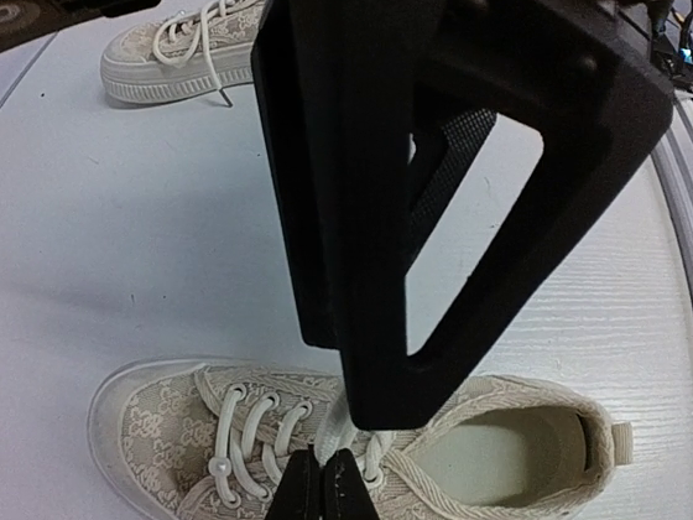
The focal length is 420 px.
estimated depth of the spot at (256,463)	15.0 cm
closest between the spot at (160,420) and the spot at (31,334)	the spot at (160,420)
sensor-to-spot at (420,271) distance	24.6 cm
the spot at (582,253) depth (from camera)	24.3 cm
